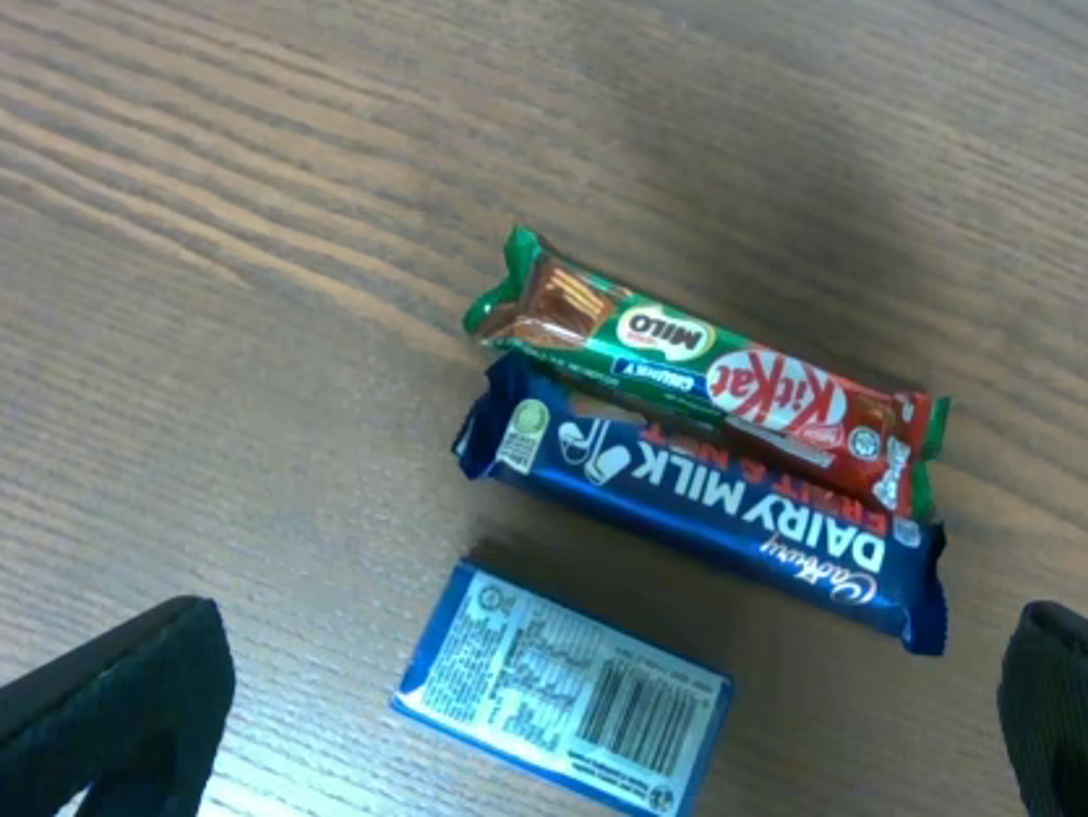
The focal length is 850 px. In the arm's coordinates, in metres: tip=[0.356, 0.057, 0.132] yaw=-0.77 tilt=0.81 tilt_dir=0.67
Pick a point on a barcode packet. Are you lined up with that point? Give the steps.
Barcode packet: at (546, 687)
Going straight down, the gripper lands at: (534, 647)
Gap right in the image ≈ 0.003 m
Gap up in the image ≈ -0.009 m
Image right, in the arm's axes = (cos(yaw), sin(yaw)) = (cos(-0.77), sin(-0.77)) = (0.718, -0.696)
Image up, in the arm's axes = (-sin(yaw), cos(yaw)) = (0.696, 0.718)
Move = gap right × image right + gap up × image up = 0.003 × (0.718, -0.696) + (-0.009) × (0.696, 0.718) = (-0.004, -0.009) m
Target = tip + move = (0.356, 0.057) + (-0.004, -0.009) = (0.352, 0.048) m
Distance to move = √((-0.004)² + (-0.009)²) = 0.010 m
Lined up (within 0.02 m)? 0.010 < 0.02, so yes
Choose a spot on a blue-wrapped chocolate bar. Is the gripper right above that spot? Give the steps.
Blue-wrapped chocolate bar: at (650, 478)
Going straight down, the gripper lands at: (534, 647)
Gap right in the image ≈ 0.030 m
Gap up in the image ≈ 0.043 m
Image right, in the arm's axes = (cos(yaw), sin(yaw)) = (cos(-0.77), sin(-0.77)) = (0.718, -0.696)
Image up, in the arm's axes = (-sin(yaw), cos(yaw)) = (0.696, 0.718)
Move = gap right × image right + gap up × image up = 0.030 × (0.718, -0.696) + 0.043 × (0.696, 0.718) = (0.051, 0.010) m
Target = tip + move = (0.356, 0.057) + (0.051, 0.010) = (0.407, 0.067) m
Distance to move = √(0.051² + 0.010²) = 0.052 m
Lined up (within 0.02 m)? 0.052 ≥ 0.02, so no
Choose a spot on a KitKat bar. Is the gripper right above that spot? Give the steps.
KitKat bar: at (849, 434)
Going straight down, the gripper lands at: (534, 647)
Gap right in the image ≈ 0.086 m
Gap up in the image ≈ 0.057 m
Image right, in the arm's axes = (cos(yaw), sin(yaw)) = (cos(-0.77), sin(-0.77)) = (0.718, -0.696)
Image up, in the arm's axes = (-sin(yaw), cos(yaw)) = (0.696, 0.718)
Move = gap right × image right + gap up × image up = 0.086 × (0.718, -0.696) + 0.057 × (0.696, 0.718) = (0.101, -0.019) m
Target = tip + move = (0.356, 0.057) + (0.101, -0.019) = (0.457, 0.038) m
Distance to move = √(0.101² + (-0.019)²) = 0.103 m
Lined up (within 0.02 m)? 0.103 ≥ 0.02, so no
